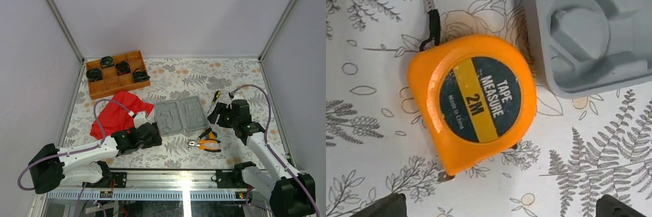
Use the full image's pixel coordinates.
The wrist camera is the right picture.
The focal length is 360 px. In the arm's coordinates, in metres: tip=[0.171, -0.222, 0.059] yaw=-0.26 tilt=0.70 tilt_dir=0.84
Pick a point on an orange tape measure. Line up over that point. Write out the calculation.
Orange tape measure: at (480, 101)
Going straight down, the gripper lands at: (465, 168)
Error right in the image ≈ 0.002 m
Error up in the image ≈ 0.039 m
Image right, in the arm's axes = (cos(yaw), sin(yaw)) = (cos(-0.26), sin(-0.26)) = (0.966, -0.257)
Image up, in the arm's axes = (-sin(yaw), cos(yaw)) = (0.257, 0.966)
Move = error right × image right + error up × image up = 0.002 × (0.966, -0.257) + 0.039 × (0.257, 0.966) = (0.012, 0.037) m
Target = tip + move = (0.171, -0.222) + (0.012, 0.037) = (0.183, -0.185) m
Length of the move = √(0.012² + 0.037²) = 0.039 m
Lined up before moving (within 0.02 m)? 0.039 ≥ 0.02, so no
